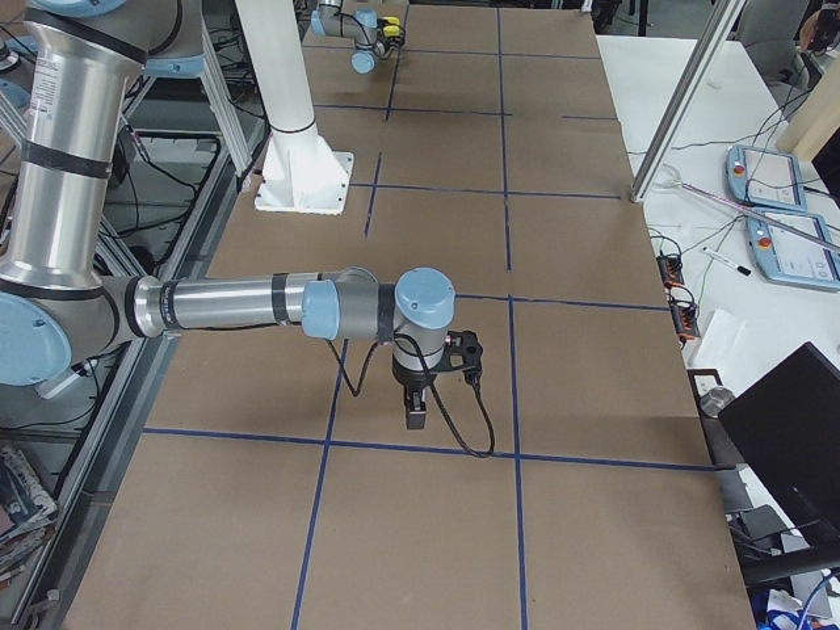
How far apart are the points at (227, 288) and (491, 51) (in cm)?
169.1
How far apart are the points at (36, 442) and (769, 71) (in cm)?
368.9
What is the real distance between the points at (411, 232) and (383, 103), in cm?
64.2
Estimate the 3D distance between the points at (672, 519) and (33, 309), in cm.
108.1
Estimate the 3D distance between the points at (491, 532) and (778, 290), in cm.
111.4
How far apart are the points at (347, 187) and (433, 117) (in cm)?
46.6
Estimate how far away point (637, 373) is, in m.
1.118
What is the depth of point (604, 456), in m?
1.009
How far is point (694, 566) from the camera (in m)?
0.889
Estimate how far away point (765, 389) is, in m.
0.862
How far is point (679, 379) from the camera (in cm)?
111.1
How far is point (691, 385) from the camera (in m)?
1.118
